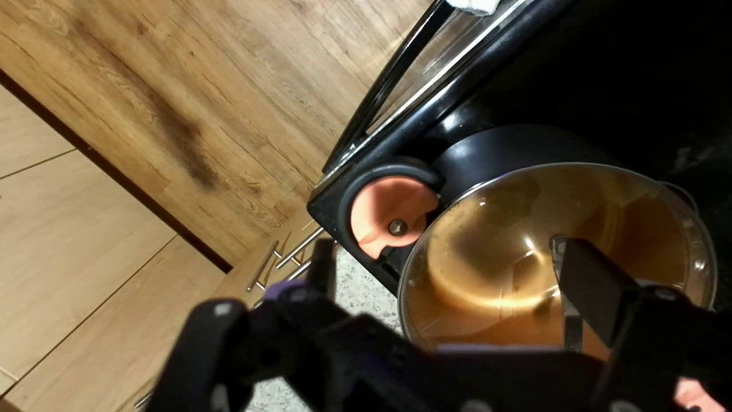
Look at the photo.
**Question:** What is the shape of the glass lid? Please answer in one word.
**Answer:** Round

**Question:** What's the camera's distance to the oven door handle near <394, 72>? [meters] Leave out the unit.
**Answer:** 0.47

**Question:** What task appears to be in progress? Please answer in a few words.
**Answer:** Handling the lid of a pan

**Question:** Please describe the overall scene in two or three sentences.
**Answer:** The photo looks down on a kitchen, with a transparent glass lid and a dark pan on a black stove. An orange piece with a dark rim sits near the corner of the stove, beside a speckled countertop. Light wooden cabinets and a wood-patterned floor are visible on the left, and dark gripper parts appear along the bottom.

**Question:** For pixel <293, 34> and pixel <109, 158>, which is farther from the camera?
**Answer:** pixel <109, 158>

